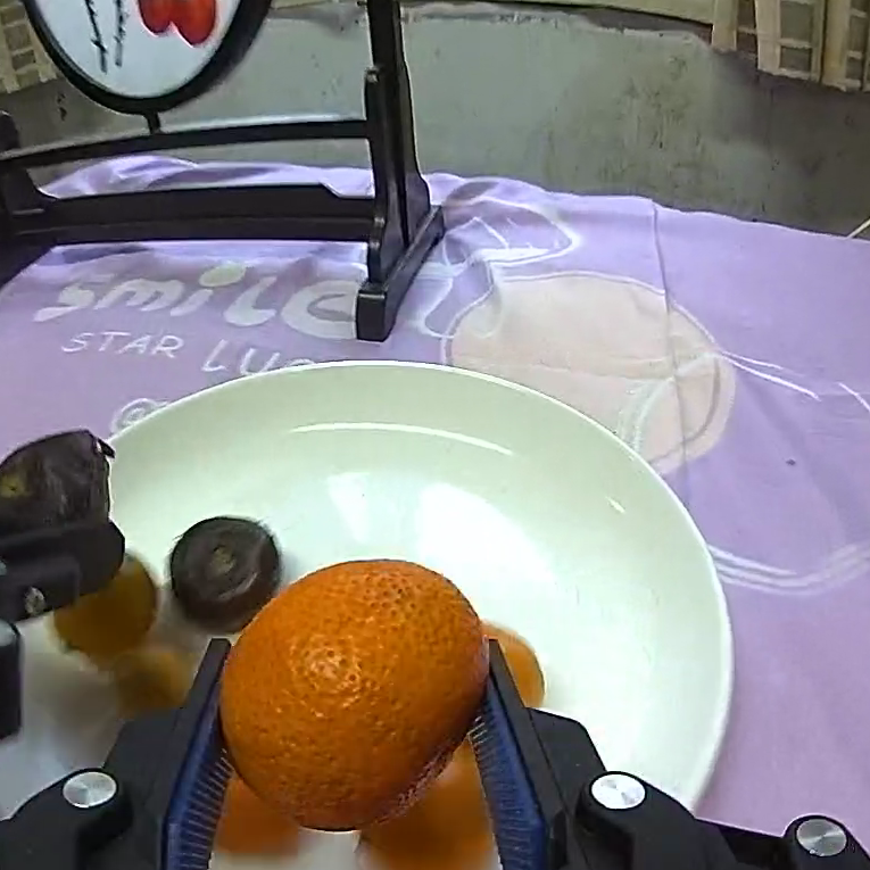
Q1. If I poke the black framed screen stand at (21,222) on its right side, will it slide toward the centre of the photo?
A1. no

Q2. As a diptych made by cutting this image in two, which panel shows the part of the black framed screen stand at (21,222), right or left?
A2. left

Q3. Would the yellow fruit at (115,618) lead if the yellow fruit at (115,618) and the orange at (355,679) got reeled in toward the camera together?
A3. no

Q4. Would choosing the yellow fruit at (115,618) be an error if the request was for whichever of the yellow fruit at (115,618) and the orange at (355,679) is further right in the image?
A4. yes

